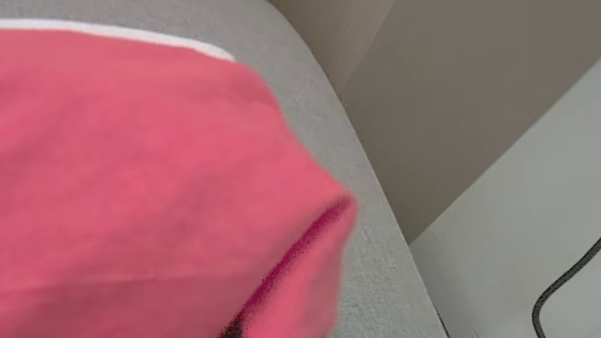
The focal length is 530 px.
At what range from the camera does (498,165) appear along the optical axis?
55.7cm

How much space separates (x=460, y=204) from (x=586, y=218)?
0.135m

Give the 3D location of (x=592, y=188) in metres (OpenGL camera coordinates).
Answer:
(0.253, -0.018, -0.482)

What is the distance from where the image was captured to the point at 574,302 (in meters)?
0.464

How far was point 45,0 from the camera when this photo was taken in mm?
282

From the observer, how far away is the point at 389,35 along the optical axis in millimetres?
382

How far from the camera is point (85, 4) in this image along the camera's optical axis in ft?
0.973

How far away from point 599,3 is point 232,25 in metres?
0.272

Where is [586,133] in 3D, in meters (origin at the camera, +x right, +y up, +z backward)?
(0.249, 0.029, -0.493)

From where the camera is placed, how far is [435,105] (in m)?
0.454

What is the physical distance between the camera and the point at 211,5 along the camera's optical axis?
14.24 inches

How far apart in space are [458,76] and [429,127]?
0.172 feet

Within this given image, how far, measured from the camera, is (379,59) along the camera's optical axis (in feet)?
1.293

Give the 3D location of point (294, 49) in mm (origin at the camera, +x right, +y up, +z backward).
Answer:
(-5, 78, -377)

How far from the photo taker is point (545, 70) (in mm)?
468
